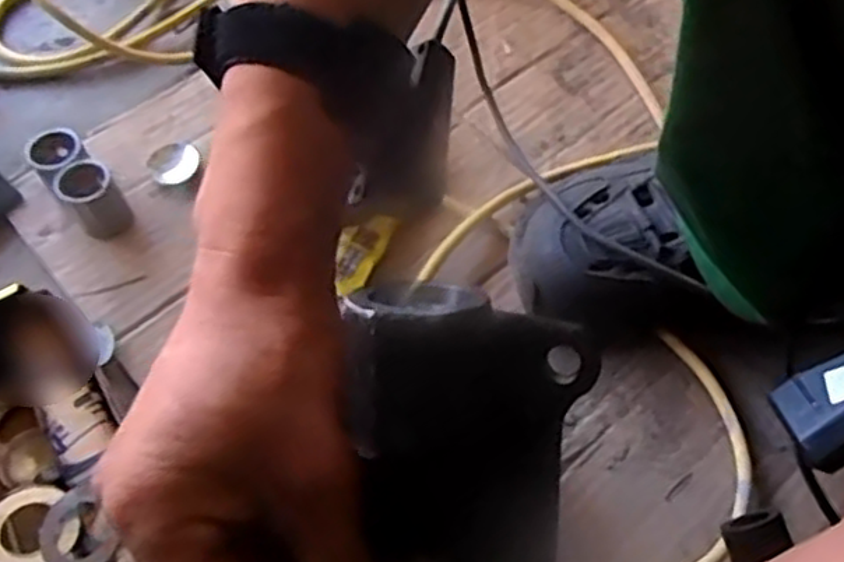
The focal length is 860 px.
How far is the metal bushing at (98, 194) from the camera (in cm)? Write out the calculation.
Edge pixels: (69, 165), (118, 236)
Real size ≈ 5.0 cm
Size in pixels = √((118 - 69)² + (236 - 165)²) = 86 px
Depth = focal length × real size / size in pixels = 860 × 5.0 / 86 = 50.0 cm
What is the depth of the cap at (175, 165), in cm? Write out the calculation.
Edge pixels: (147, 165), (202, 165)
Real size ≈ 3.4 cm
Size in pixels = 202 - 147 = 55 px
Depth = focal length × real size / size in pixels = 860 × 3.4 / 55 = 53.2 cm
